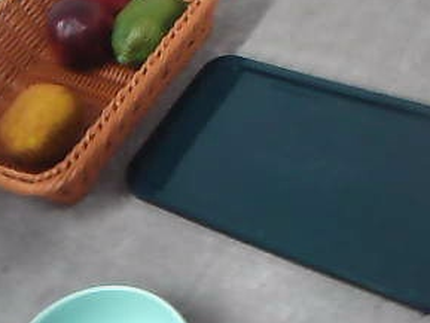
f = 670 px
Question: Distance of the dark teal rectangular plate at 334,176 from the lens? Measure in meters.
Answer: 0.492

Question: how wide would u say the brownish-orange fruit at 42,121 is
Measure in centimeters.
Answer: 5.0

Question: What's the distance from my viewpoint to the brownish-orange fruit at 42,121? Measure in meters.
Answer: 0.502

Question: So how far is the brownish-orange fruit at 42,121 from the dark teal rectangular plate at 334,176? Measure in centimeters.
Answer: 22.0

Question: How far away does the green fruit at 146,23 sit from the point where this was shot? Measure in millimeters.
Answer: 555

